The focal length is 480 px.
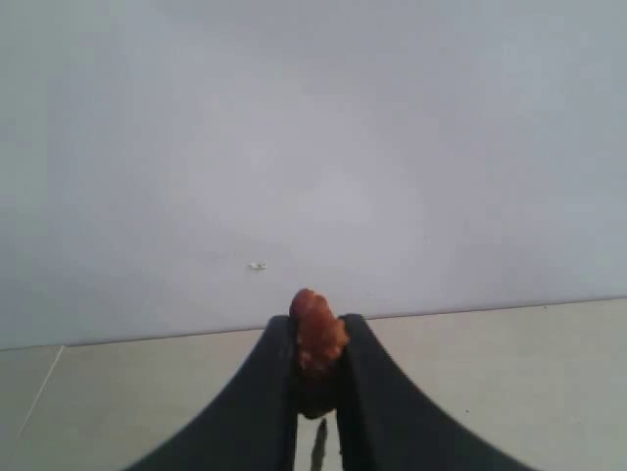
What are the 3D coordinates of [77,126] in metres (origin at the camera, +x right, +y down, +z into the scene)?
(-0.174, -0.067, 0.362)

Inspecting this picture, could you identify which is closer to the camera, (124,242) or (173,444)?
(173,444)

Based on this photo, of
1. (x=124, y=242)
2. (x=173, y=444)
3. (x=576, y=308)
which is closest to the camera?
(x=173, y=444)

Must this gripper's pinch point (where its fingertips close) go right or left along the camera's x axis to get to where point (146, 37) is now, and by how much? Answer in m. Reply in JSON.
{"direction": "left", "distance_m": 0.099}

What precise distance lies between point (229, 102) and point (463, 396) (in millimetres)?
323

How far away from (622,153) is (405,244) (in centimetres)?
17.4

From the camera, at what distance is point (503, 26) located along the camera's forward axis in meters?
0.243

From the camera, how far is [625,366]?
1.257 ft

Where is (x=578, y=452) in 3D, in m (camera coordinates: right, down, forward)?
(0.200, 0.177, 0.366)

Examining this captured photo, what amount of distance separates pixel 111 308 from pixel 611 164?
0.589 m

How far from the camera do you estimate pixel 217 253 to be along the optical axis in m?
0.485

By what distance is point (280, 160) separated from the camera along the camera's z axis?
1.167 feet

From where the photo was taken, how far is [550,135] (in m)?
0.292

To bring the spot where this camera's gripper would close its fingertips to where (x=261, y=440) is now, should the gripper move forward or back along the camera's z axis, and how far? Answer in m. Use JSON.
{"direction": "back", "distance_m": 0.053}

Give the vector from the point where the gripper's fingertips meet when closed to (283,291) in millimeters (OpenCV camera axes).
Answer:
(-32, 48, 403)

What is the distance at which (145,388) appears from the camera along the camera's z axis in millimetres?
655

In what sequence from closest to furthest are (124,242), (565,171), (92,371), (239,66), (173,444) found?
1. (173,444)
2. (239,66)
3. (565,171)
4. (124,242)
5. (92,371)

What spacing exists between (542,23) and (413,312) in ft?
1.088

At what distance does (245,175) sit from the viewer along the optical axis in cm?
37.6

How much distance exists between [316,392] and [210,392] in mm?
534

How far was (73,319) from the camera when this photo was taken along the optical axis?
706 mm

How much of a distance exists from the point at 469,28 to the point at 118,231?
1.231 feet

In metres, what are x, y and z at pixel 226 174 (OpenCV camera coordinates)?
(-0.067, -0.033, 0.379)

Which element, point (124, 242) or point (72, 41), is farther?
point (124, 242)

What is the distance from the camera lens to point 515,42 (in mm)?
249

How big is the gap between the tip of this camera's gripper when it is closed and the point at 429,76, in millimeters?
202

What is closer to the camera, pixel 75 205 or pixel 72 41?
pixel 72 41
